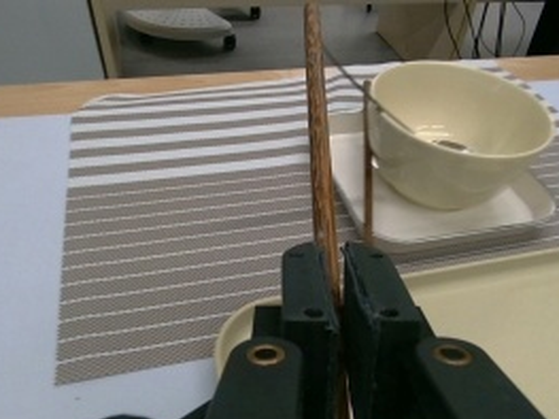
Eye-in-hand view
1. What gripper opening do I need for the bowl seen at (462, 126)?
11.4 centimetres
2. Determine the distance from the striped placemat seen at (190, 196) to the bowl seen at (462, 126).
21.3 centimetres
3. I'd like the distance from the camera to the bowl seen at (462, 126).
35.4 centimetres
